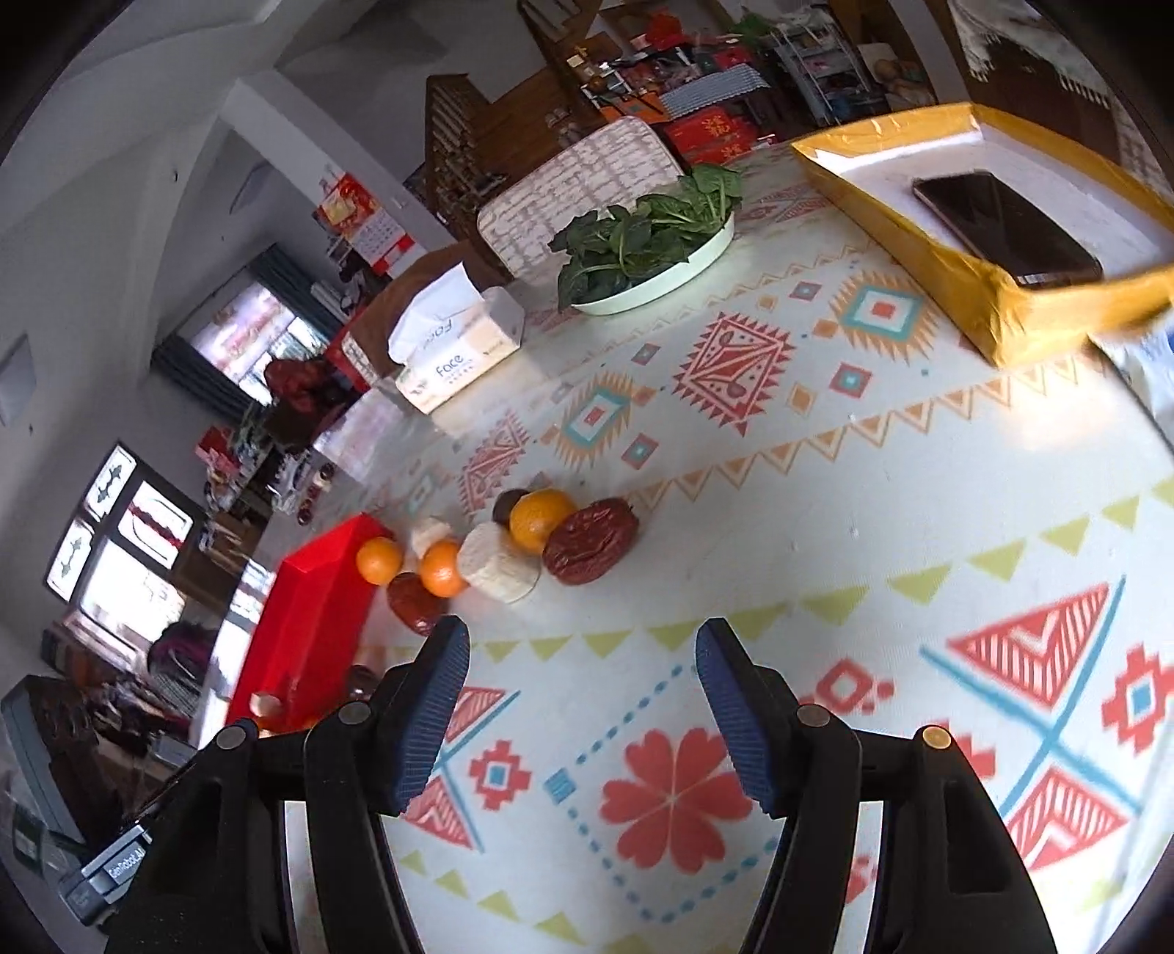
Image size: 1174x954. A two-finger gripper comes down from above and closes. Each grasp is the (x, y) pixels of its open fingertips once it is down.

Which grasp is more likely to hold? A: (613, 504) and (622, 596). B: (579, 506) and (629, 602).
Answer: A

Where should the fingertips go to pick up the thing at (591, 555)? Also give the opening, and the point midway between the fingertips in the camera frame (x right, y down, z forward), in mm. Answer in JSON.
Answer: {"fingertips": [[583, 625], [624, 489]], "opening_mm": 69, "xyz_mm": [11, 20, 200]}

